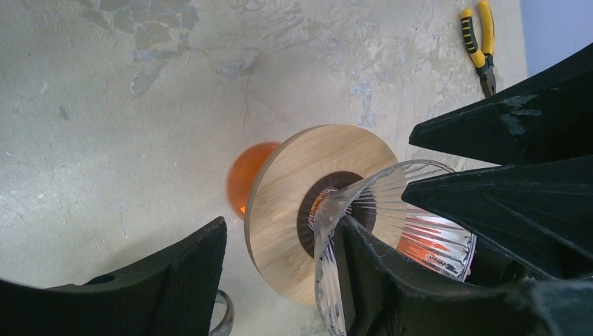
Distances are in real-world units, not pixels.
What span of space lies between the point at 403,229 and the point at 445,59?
0.310 meters

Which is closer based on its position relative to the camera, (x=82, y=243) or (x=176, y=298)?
(x=176, y=298)

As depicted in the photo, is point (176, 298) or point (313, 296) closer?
point (176, 298)

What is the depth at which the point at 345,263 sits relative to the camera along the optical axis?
4.71 inches

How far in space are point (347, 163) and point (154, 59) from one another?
193 millimetres

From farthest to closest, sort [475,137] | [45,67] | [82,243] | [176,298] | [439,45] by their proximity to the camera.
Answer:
[439,45]
[82,243]
[45,67]
[475,137]
[176,298]

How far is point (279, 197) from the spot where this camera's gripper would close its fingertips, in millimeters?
27

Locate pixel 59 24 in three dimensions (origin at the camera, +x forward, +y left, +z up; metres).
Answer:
(0.226, 0.184, 0.111)

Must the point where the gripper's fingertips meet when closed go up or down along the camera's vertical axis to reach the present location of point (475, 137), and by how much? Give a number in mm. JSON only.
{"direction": "up", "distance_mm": 43}

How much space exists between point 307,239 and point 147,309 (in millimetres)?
127

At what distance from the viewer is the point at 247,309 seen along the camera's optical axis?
1.092ft

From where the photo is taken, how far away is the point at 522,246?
140 mm

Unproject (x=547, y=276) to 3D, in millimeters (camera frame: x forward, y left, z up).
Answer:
(135, -112, -48)

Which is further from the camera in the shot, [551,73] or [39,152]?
[39,152]

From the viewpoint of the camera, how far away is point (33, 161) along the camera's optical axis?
0.753ft

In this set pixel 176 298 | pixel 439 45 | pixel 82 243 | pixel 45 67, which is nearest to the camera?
pixel 176 298

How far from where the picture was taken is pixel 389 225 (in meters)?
0.216

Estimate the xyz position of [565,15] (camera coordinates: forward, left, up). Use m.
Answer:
(0.483, -0.428, 0.252)

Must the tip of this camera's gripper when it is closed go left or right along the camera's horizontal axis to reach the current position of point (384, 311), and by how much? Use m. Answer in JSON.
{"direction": "right", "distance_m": 0.028}

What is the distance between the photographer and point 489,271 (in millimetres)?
452

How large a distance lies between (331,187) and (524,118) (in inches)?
4.24

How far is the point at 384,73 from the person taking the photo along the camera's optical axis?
0.374 metres

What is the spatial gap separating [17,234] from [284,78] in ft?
0.866

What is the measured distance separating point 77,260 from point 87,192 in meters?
0.059

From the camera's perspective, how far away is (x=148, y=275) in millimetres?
76

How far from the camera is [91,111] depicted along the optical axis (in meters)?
0.242

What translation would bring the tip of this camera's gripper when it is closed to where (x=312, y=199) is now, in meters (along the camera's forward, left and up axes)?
(0.035, -0.015, 0.007)
